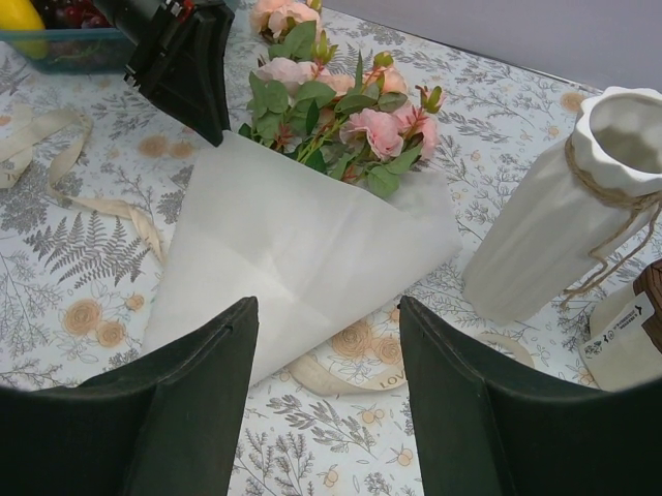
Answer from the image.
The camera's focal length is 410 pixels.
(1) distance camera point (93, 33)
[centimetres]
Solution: 51.7 centimetres
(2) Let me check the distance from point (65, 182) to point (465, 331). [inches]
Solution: 20.4 inches
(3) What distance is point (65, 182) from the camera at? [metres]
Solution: 0.516 metres
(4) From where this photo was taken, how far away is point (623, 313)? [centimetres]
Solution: 34.3 centimetres
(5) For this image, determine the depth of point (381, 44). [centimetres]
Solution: 62.0 centimetres
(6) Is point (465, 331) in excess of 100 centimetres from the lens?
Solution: No
